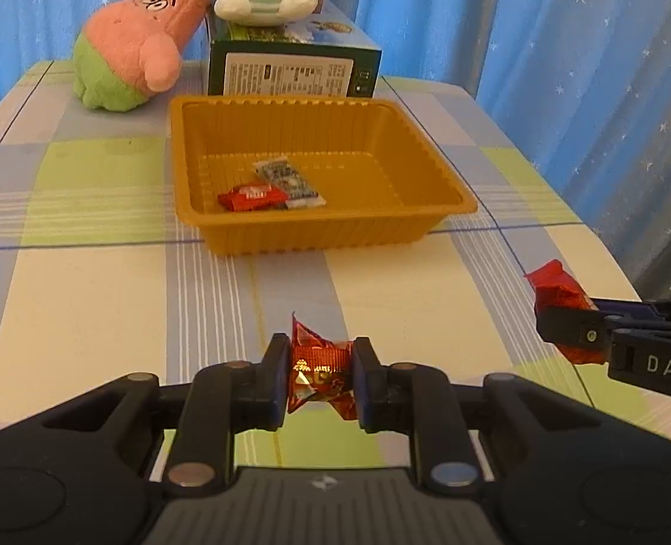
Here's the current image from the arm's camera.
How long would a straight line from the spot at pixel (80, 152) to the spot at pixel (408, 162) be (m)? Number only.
0.386

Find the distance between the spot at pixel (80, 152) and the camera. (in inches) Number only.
17.8

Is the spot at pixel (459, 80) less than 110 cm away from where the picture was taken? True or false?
True

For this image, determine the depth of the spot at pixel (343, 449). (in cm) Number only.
30.7

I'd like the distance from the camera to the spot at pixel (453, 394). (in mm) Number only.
90

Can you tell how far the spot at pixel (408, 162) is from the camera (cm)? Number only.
49.6

